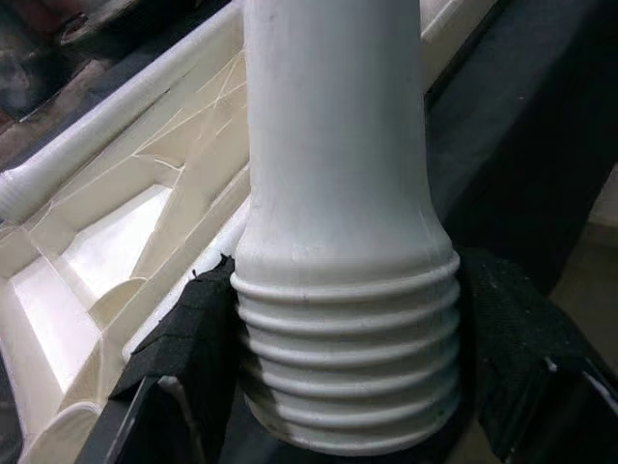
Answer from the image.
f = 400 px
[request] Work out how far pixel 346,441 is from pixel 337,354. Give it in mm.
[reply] approximately 18 mm
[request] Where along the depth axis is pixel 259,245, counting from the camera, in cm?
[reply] approximately 7.5 cm
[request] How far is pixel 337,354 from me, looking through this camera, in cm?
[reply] approximately 6.7 cm
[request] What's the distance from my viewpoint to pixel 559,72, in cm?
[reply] approximately 21.0 cm
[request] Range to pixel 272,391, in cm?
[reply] approximately 7.6 cm
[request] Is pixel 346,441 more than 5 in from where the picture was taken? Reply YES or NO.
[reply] NO
